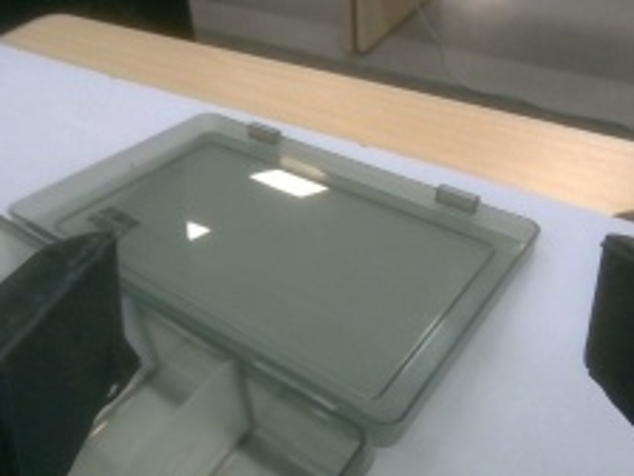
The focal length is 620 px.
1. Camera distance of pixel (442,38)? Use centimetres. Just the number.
186.3
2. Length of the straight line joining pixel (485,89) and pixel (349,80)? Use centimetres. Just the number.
129.4
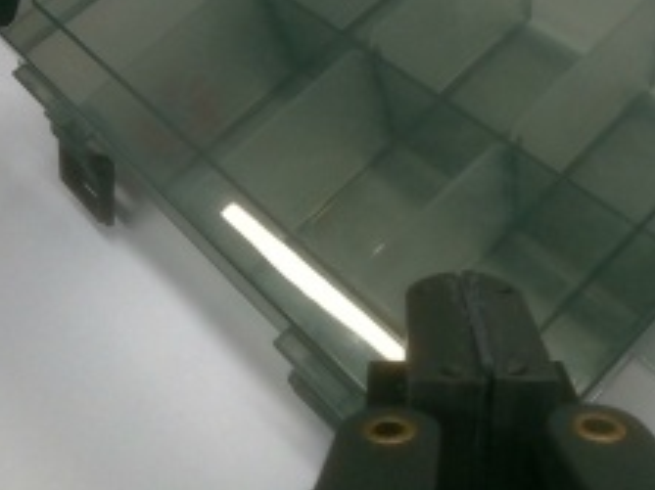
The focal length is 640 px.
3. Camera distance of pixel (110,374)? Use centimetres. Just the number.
19.1
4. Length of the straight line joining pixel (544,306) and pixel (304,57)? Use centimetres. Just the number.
11.0
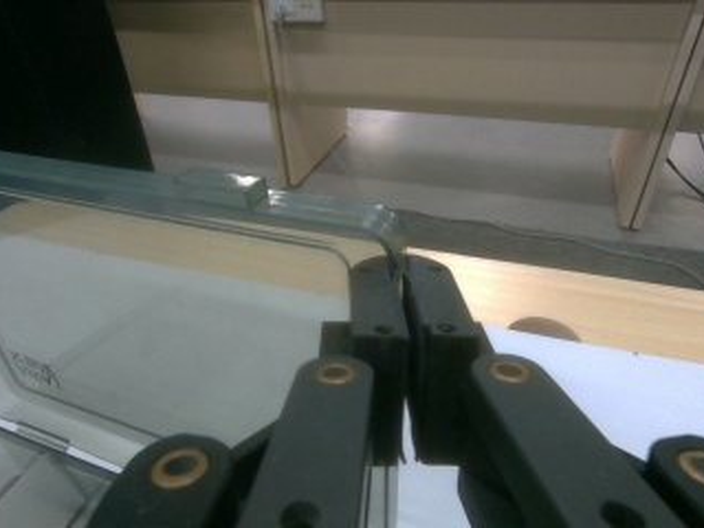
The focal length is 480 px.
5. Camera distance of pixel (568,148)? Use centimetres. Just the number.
200.9
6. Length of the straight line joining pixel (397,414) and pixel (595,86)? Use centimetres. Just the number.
151.0
